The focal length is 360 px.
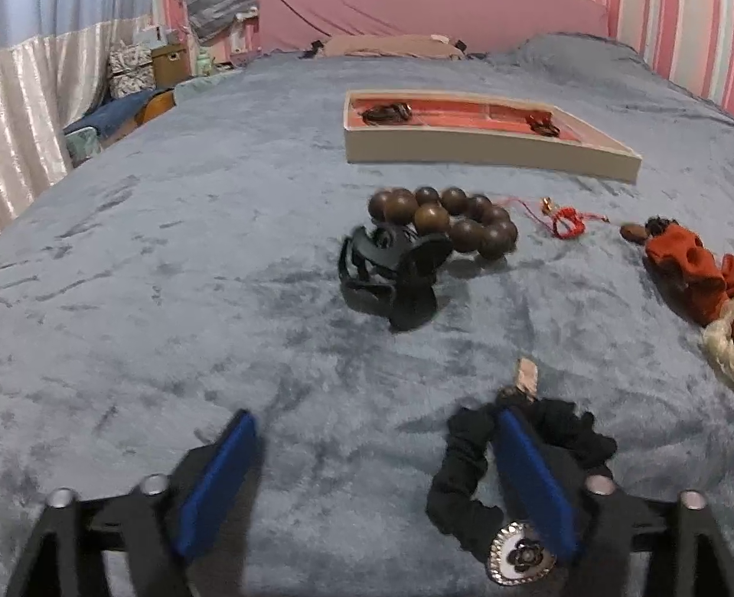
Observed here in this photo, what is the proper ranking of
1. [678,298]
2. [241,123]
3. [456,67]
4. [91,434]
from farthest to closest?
[456,67] → [241,123] → [678,298] → [91,434]

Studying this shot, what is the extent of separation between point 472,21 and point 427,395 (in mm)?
2060

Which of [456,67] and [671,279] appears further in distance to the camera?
[456,67]

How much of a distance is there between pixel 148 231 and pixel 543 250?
283mm

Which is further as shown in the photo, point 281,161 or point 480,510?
point 281,161

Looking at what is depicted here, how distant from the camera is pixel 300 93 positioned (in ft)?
2.136

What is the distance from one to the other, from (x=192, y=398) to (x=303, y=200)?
17.5 cm

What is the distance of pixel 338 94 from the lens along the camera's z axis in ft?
2.040

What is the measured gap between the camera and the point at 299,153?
348 millimetres

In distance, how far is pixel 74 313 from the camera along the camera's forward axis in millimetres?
177

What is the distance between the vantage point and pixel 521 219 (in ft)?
0.776

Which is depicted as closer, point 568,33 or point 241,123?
point 241,123

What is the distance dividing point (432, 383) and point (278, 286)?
9.6 centimetres

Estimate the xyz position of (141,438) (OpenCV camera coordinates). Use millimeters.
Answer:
(-92, 56, 119)

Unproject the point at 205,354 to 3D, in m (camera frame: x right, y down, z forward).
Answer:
(-0.074, 0.025, 0.155)

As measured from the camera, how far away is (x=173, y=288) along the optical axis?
191 mm

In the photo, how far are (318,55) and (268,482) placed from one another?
1.710m

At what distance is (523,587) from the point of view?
0.077 m

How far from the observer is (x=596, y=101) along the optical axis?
0.774 meters

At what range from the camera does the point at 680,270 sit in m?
0.159

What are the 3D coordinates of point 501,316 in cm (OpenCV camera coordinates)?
(6.5, 0.8, 16.9)

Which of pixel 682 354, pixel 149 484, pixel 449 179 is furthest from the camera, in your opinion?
pixel 449 179

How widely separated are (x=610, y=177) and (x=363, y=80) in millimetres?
631
